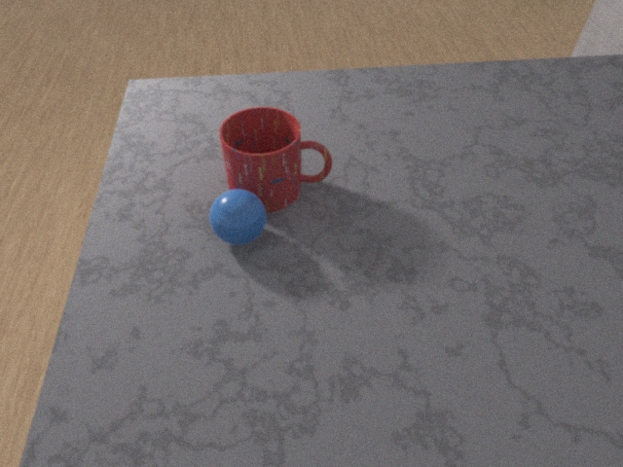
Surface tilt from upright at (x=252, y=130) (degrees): 0
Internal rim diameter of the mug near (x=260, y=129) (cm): 9.5
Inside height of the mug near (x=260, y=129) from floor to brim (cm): 9.0
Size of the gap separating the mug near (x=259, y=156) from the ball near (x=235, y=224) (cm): 1.0
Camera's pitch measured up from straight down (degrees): 42
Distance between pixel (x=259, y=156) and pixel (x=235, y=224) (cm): 8.4
